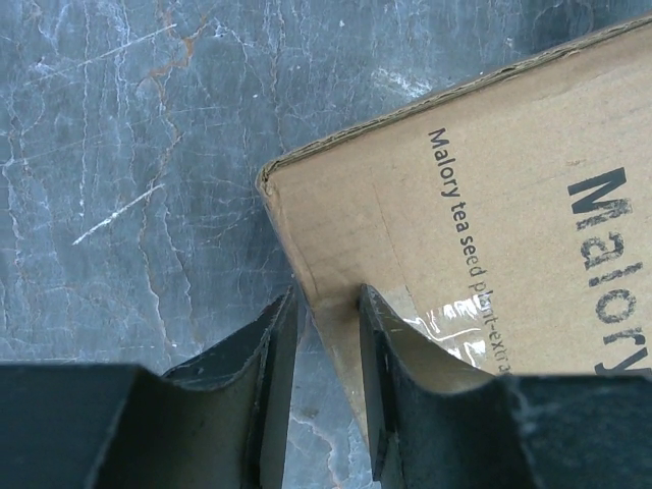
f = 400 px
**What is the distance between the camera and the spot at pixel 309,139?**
I'd estimate 23.4 cm.

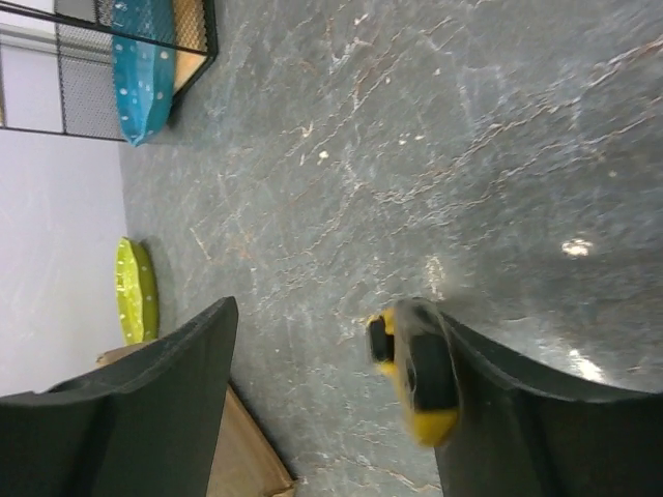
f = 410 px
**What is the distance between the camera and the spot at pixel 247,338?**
I'd estimate 35.7 cm.

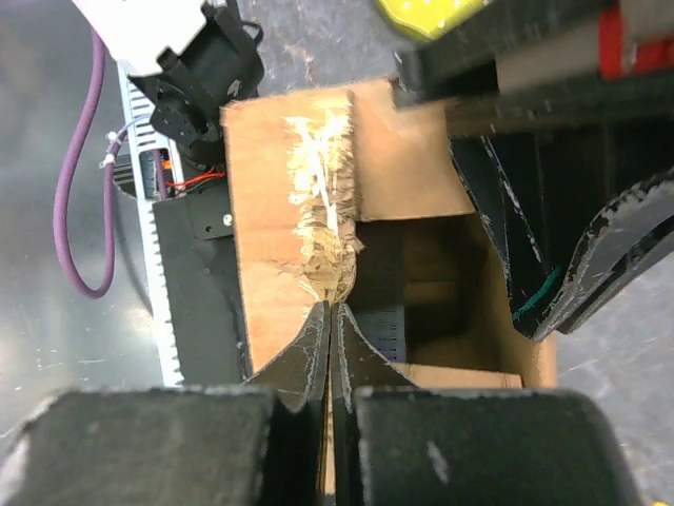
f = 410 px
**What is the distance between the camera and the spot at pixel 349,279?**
I'd estimate 14.7 cm.

